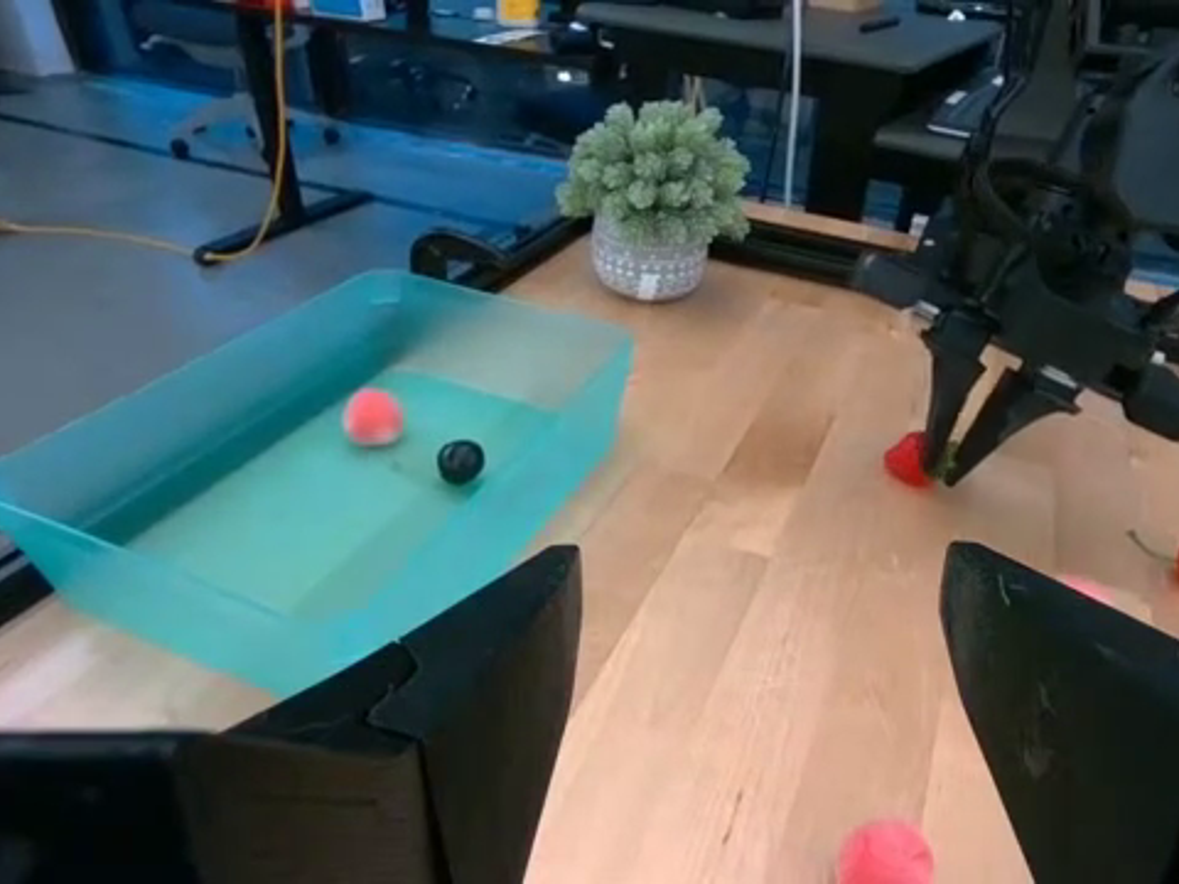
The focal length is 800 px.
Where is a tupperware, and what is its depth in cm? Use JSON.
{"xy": [266, 502], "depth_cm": 41.1}
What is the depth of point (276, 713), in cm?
6.4
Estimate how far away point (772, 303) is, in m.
0.67
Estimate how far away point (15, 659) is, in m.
0.32
